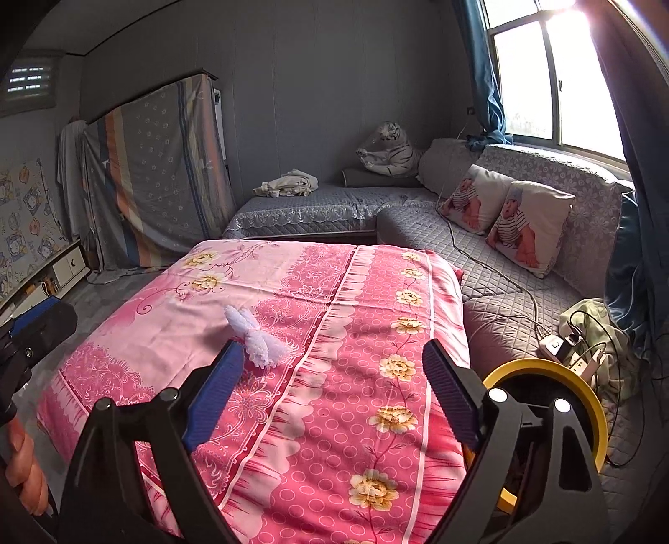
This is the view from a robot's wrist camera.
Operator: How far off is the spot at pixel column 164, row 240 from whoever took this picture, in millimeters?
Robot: 1967 millimeters.
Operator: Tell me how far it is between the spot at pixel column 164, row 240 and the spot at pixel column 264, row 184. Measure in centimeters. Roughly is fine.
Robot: 107 centimeters.
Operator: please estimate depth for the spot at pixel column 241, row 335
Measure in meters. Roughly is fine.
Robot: 0.38 meters.
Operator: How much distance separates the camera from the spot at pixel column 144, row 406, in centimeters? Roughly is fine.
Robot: 6 centimeters.
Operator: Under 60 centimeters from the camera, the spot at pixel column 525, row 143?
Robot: No.
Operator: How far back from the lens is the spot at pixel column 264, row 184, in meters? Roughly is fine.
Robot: 1.91 meters.
